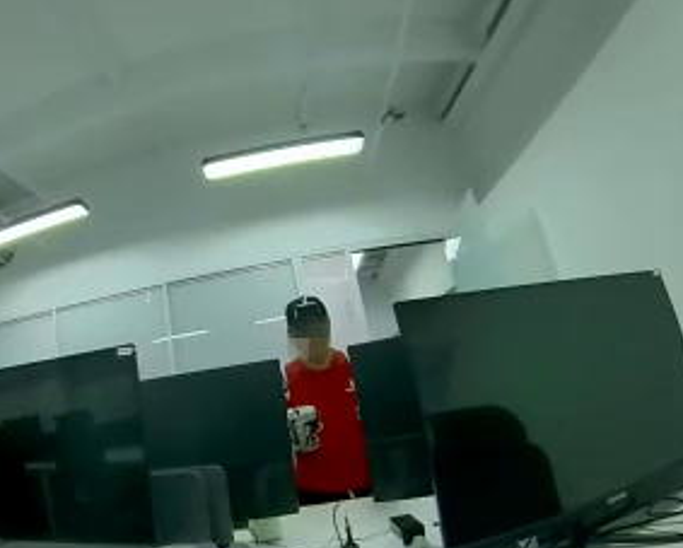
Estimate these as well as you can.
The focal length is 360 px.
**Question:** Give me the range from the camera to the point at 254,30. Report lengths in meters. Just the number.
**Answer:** 2.48

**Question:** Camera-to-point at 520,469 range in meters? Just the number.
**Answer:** 0.47

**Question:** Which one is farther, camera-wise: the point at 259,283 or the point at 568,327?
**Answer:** point at 259,283

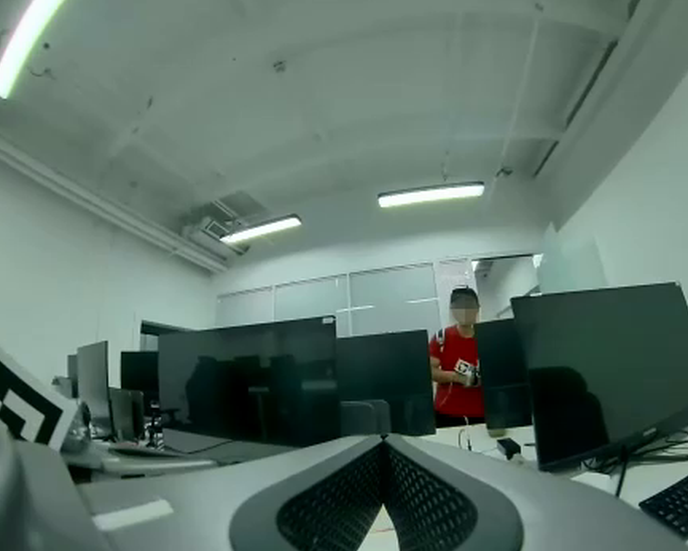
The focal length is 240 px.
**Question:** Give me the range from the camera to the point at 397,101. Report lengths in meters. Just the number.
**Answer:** 2.28

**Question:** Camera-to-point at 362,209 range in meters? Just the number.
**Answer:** 3.60

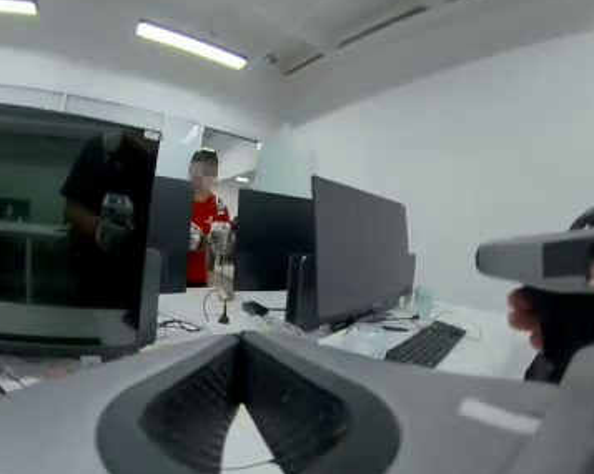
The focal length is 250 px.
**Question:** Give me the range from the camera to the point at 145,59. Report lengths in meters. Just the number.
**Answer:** 2.16

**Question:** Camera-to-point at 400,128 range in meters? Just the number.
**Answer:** 2.27

